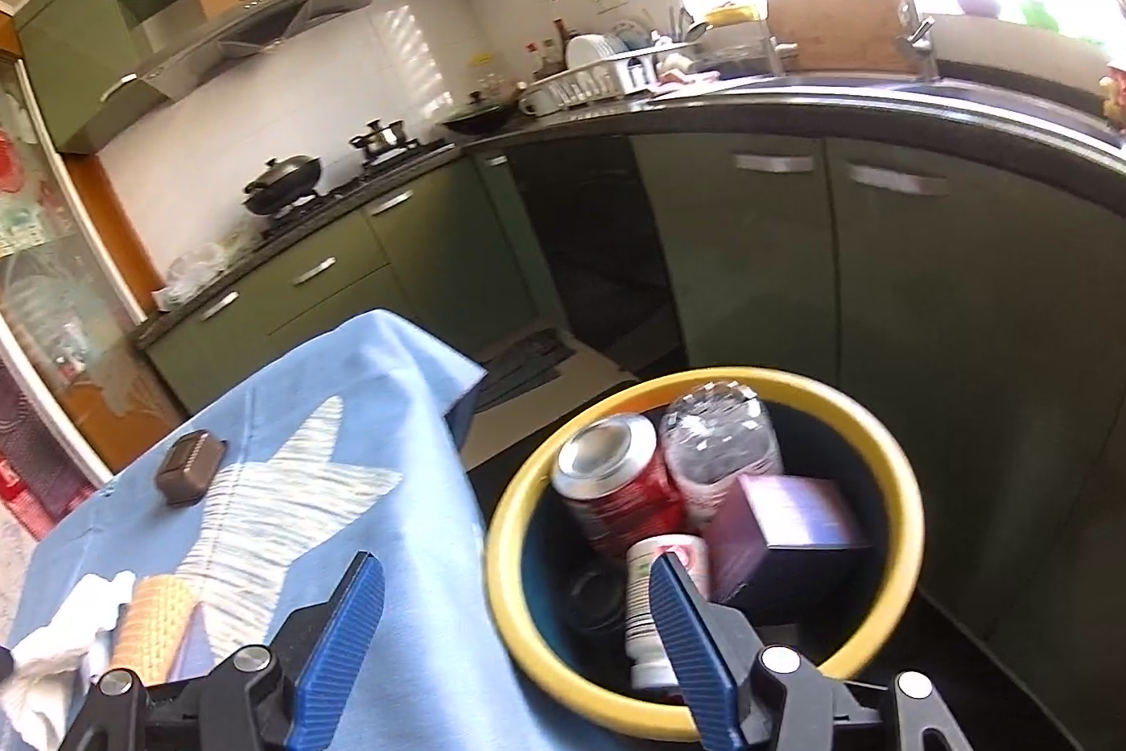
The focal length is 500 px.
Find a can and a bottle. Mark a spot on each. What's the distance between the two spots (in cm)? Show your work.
Can: at (611, 476), depth ≈ 26.7 cm
Bottle: at (719, 432), depth ≈ 25.3 cm
Offset in the image plane ≈ 6.3 cm
Depth offset = 26.7 − 25.3 = 1.4 cm
Total distance = √(offset in the image plane² + depth offset²) = √(6.3² + 1.4²) = 6.5 cm
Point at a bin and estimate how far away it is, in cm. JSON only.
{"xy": [831, 436], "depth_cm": 24.4}
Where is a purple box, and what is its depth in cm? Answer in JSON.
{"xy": [781, 538], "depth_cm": 21.2}
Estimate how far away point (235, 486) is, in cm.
33.7
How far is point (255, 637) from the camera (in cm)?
21.3
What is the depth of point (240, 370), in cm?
146.9
